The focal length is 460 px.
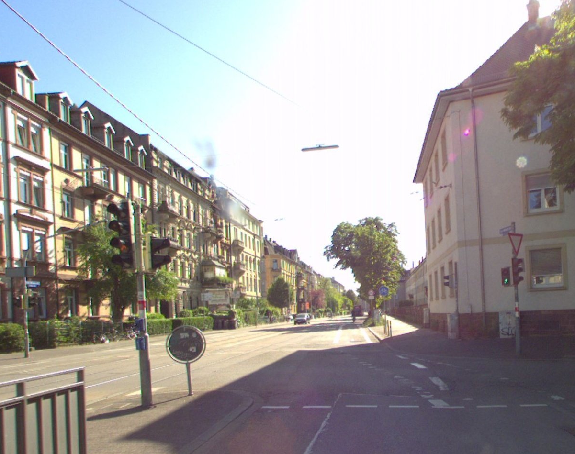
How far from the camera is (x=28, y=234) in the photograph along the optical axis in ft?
111

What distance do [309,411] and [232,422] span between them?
3.89 feet

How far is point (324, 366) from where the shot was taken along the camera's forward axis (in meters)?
12.5

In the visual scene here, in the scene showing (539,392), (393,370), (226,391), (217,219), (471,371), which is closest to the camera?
(539,392)

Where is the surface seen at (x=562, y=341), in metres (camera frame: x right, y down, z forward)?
(9.50, 3.79, 14.31)

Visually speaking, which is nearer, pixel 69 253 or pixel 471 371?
pixel 471 371

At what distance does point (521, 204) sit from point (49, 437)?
18200 millimetres

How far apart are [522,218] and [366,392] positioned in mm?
12817

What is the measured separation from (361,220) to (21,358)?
43.5 m

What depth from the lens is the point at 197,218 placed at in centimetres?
6349

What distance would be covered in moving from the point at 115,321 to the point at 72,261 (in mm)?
6029

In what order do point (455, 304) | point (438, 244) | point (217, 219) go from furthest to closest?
1. point (217, 219)
2. point (438, 244)
3. point (455, 304)

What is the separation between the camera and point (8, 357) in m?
24.4

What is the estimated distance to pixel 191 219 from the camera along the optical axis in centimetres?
6133

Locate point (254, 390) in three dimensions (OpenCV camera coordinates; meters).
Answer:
(-0.61, 3.15, 8.93)

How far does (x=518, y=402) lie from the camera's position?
22.0 feet

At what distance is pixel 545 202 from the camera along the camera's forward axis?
17511 mm

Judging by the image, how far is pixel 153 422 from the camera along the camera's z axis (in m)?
6.63

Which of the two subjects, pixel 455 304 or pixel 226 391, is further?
pixel 455 304

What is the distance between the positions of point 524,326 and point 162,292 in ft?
91.3

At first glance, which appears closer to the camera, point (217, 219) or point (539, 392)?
point (539, 392)

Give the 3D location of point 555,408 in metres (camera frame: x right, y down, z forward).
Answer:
(4.03, 2.64, 6.11)

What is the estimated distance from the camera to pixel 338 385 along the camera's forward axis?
29.5 ft
